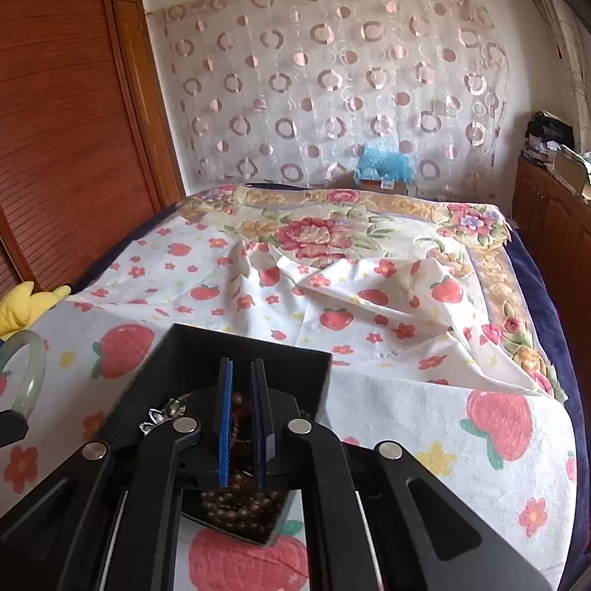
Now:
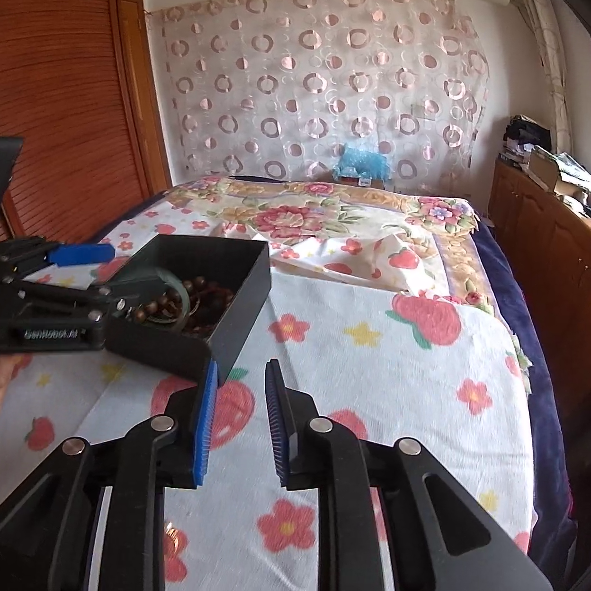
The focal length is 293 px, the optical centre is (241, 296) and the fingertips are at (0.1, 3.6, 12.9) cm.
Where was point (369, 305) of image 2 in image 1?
[443, 413]
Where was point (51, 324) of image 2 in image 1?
out of view
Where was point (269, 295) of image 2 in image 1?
[326, 408]
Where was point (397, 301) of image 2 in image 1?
[471, 404]
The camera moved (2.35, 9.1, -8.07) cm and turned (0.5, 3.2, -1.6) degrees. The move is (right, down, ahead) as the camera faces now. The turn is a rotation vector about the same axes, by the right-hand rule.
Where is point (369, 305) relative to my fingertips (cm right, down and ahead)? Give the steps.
In image 1: (443, 413)
Lens distortion: too large to triangulate
Depth ≈ 26.6 cm
Right of the camera ≈ 12.6 cm
Down from the camera ≈ 0.9 cm
Offset = (right, down, depth) - fingertips = (12.6, 0.9, 26.6) - (0.1, 3.6, 12.9) = (12.5, -2.7, 13.7) cm
Would closing now pinch that exact spot? no
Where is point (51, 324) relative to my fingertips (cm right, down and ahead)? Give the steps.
In image 1: out of view, so can't triangulate
Depth ≈ 11.7 cm
Right of the camera ≈ -9.0 cm
Down from the camera ≈ 1.3 cm
Offset = (right, down, depth) - fingertips = (-9.0, 1.3, 11.7) - (0.1, 3.6, 12.9) = (-9.1, -2.3, -1.2) cm
Would closing now pinch that exact spot? no
